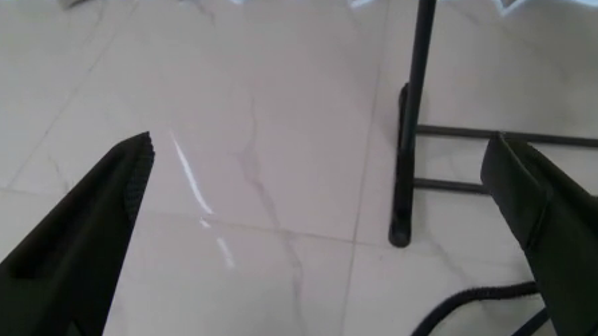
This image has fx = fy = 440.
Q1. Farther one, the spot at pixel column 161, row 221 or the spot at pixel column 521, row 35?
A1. That's the spot at pixel column 521, row 35.

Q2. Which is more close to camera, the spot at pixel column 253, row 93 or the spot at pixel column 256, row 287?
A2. The spot at pixel column 256, row 287 is closer to the camera.

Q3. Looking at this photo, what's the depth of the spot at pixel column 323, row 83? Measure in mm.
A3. Close to 1064 mm.

